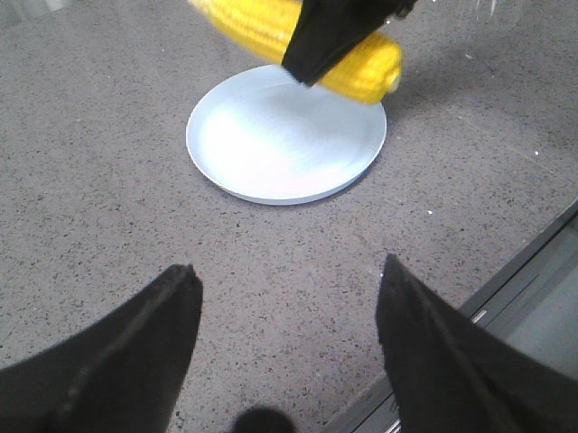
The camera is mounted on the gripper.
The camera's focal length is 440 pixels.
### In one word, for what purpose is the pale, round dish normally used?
Serving

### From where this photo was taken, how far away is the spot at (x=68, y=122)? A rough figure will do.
461 millimetres

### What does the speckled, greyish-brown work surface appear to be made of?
Stone, possibly granite

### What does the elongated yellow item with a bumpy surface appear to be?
A cob of corn

